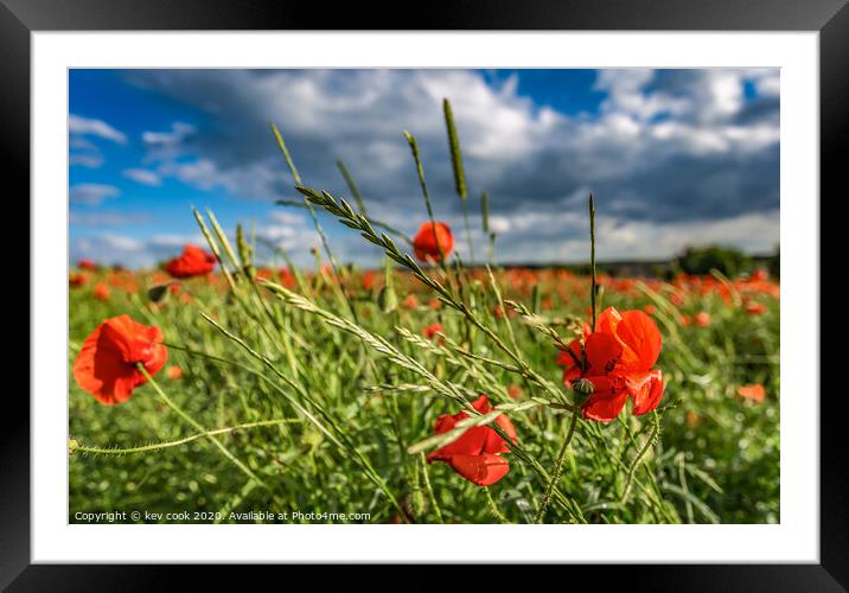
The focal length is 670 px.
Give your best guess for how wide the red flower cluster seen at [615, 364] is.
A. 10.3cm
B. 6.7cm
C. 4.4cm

B.

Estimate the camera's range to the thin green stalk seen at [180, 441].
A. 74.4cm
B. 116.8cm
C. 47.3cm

C.

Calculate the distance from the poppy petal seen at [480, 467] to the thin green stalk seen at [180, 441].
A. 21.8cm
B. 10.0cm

A.

